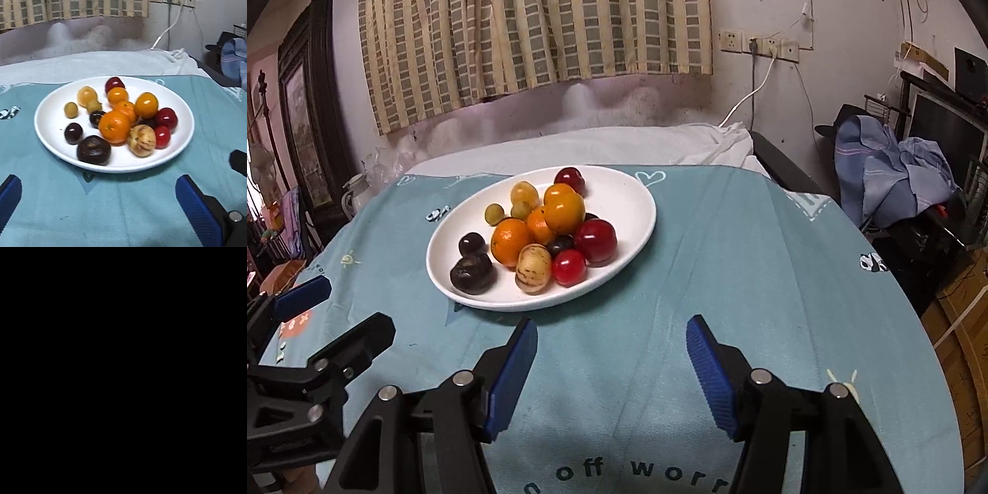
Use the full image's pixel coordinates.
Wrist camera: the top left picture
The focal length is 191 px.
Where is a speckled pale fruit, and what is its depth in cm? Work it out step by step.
Location: (141, 141)
Edges: (141, 124), (141, 157)
Apparent span = 157 - 124 = 33 px
Actual span ≈ 4.4 cm
Distance = focal length * actual span / apparent span = 191 * 4.4 / 33 = 25.5 cm
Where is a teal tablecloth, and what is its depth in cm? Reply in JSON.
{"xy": [5, 160], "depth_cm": 25.7}
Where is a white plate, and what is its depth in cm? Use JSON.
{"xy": [179, 148], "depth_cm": 22.8}
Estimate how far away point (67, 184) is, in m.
0.228
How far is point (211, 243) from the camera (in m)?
0.058
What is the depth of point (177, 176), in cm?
22.9
